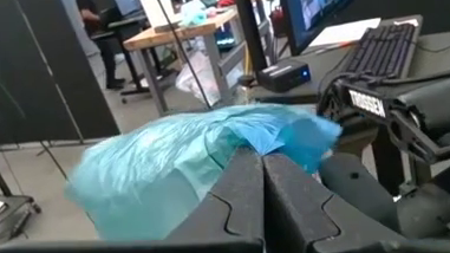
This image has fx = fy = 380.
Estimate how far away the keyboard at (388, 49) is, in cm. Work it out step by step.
True size ≈ 17.8 cm
Opposite edges: (357, 44), (413, 53)
Apparent size = sqrt((413 - 357)^2 + (53 - 44)^2) = 57 px
Depth = focal length * true size / apparent size = 380 * 17.8 / 57 = 118.7 cm
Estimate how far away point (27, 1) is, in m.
3.32
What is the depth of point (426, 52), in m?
1.23
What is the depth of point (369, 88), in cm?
44.0
